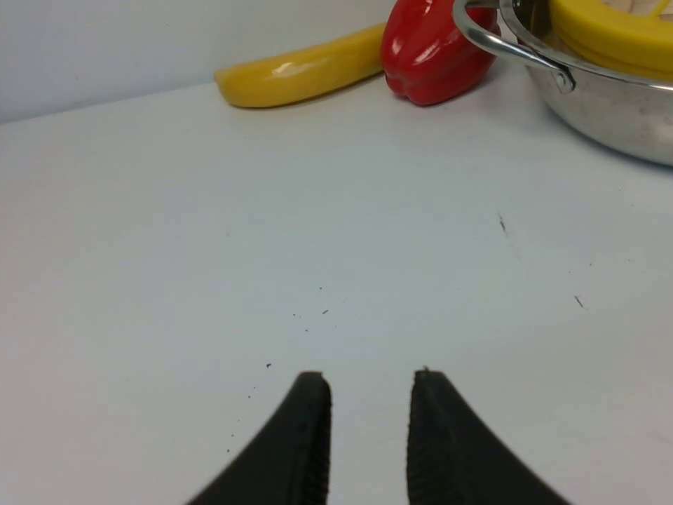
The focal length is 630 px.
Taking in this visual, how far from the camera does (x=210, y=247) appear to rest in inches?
14.79

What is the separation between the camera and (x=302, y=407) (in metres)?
0.098

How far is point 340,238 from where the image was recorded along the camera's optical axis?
36.3 cm

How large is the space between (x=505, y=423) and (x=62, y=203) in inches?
12.95

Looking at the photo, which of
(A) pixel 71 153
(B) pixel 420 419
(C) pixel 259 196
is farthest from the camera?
(A) pixel 71 153

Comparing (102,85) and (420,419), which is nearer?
(420,419)

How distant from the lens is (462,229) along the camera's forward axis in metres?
0.351

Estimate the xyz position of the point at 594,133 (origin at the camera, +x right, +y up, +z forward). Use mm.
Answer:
(149, 69, 364)

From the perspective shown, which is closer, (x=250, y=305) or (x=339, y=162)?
(x=250, y=305)

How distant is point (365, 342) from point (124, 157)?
0.267 metres

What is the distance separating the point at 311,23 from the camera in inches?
20.42

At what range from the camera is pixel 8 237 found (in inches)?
16.37

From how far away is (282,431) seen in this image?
0.301 ft

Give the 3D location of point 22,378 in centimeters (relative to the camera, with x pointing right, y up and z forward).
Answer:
(-15.5, -6.2, 31.9)

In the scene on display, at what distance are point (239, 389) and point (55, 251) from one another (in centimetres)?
17.6

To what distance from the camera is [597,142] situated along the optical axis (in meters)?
0.375

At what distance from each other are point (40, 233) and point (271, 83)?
0.190 metres

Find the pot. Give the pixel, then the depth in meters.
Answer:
[649, 132], 0.330 meters
